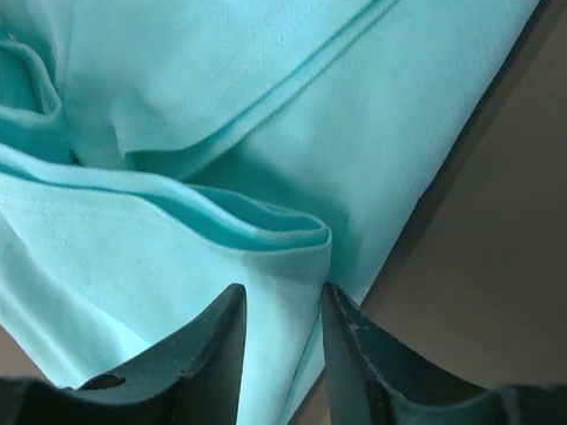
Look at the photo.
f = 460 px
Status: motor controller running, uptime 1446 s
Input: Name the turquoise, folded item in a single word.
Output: Cloth
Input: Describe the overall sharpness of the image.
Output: Slightly soft and grainy
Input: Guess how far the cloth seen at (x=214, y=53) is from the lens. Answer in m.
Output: 0.158
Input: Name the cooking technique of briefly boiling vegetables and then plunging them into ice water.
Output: Blanching
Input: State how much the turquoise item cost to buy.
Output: I can't tell from the photo what it cost.
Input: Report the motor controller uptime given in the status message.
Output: The motor controller uptime is 1446 s.
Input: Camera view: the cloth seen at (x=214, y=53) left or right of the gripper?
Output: left
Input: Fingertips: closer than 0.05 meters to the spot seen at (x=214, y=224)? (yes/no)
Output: Yes.
